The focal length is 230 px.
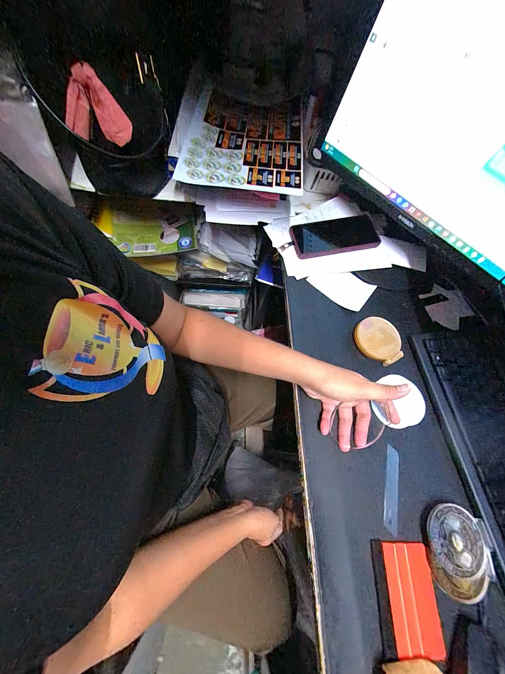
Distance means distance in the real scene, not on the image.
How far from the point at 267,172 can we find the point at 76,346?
410mm

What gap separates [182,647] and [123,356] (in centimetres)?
102.9

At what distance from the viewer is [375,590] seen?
0.272m

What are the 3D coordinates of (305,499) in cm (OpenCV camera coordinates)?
(6.9, 21.1, 30.4)

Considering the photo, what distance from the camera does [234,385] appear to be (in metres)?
0.505

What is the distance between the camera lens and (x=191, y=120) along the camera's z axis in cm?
47.0

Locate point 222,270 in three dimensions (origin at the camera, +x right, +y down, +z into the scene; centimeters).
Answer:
(-9.1, -20.1, 71.5)

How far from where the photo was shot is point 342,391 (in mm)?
291

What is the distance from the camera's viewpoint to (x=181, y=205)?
617 mm

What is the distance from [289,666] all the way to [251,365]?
52.5 cm

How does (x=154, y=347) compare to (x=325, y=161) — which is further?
(x=325, y=161)

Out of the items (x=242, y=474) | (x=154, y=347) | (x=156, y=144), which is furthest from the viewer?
(x=242, y=474)

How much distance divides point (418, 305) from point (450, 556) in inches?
14.87

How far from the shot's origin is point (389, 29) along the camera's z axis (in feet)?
1.071

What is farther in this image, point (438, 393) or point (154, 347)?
point (438, 393)

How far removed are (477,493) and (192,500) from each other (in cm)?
41.1

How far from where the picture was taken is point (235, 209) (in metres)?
0.474

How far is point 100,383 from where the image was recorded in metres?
0.180

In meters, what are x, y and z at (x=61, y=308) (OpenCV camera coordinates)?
(-0.136, -0.021, 0.166)

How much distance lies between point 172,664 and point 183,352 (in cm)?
98.0

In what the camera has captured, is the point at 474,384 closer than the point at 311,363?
No

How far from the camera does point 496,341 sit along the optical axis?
388mm

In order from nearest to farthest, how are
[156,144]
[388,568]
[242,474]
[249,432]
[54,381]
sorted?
[54,381], [388,568], [156,144], [242,474], [249,432]
